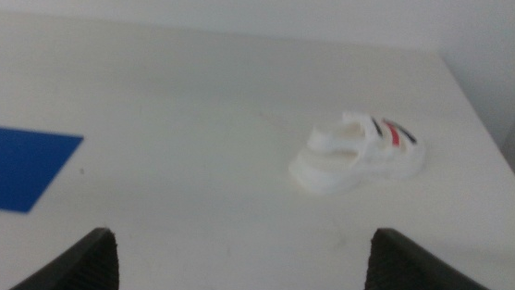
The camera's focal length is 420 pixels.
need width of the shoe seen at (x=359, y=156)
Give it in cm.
Best guess: 6 centimetres.
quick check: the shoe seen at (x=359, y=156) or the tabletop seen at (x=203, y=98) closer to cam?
The shoe is nearer.
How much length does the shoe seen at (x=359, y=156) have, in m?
around 0.11 metres
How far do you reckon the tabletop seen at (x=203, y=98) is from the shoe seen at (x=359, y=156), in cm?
About 20 centimetres.
